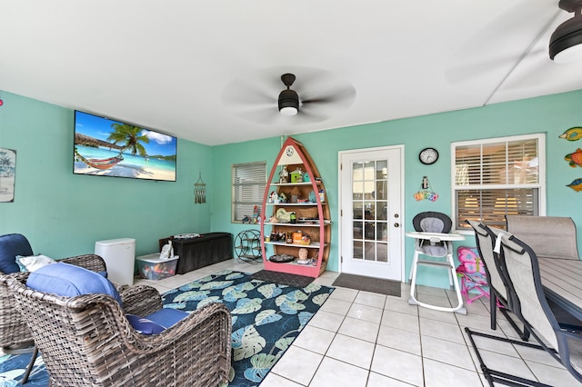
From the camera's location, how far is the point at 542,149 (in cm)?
286

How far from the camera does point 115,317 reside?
0.99 metres

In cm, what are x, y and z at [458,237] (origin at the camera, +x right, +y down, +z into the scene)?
(199, 52, 267)

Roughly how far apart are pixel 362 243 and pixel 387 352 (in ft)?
6.88

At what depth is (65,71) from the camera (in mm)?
2307

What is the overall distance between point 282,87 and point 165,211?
3.47 metres

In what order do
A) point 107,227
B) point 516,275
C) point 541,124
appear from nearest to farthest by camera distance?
point 516,275 → point 541,124 → point 107,227

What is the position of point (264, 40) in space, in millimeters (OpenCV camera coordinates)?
(-222, -1267, 1858)

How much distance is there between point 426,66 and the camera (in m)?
2.23

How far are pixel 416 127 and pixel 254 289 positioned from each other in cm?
352

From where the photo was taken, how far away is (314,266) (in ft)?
12.7

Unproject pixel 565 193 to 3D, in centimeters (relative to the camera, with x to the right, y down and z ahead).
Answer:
(335, 1, 275)

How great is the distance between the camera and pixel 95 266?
2.73 m

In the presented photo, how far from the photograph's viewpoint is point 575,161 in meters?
2.71

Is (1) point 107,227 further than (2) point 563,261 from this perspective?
Yes

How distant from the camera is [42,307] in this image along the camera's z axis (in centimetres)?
102

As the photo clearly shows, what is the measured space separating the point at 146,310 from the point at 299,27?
2.55 metres

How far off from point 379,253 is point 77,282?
12.3 ft

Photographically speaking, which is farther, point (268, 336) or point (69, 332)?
point (268, 336)

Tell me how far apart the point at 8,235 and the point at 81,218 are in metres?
1.17

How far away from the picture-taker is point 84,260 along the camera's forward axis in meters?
2.66

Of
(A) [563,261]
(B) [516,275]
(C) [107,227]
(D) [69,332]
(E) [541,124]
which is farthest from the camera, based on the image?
(C) [107,227]
